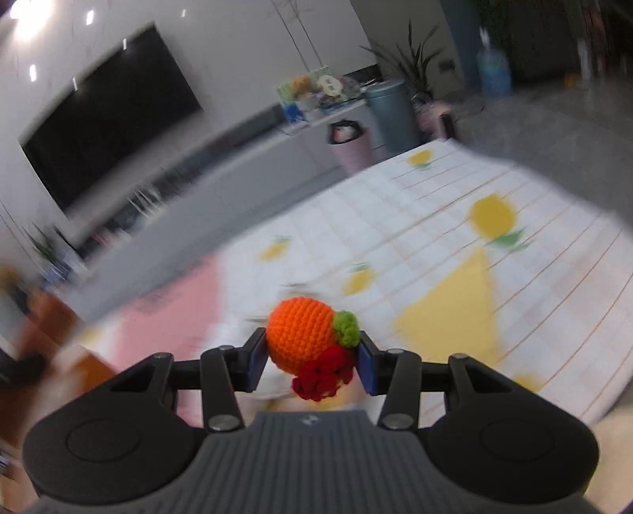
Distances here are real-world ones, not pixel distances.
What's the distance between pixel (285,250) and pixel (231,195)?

Looks like 1274 millimeters.

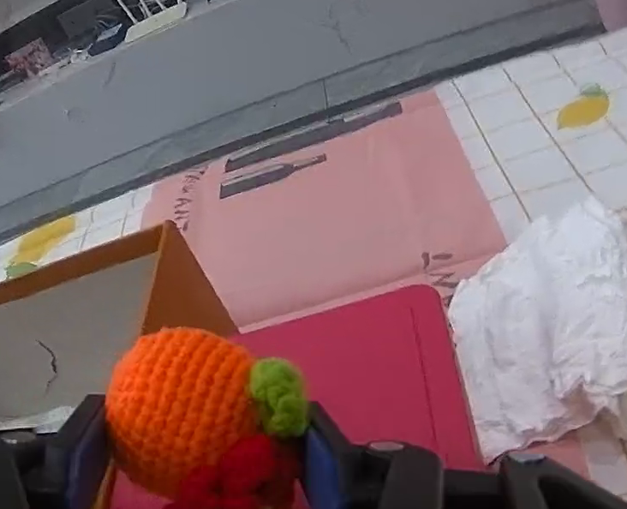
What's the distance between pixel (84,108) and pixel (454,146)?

Looks like 1496 millimeters.

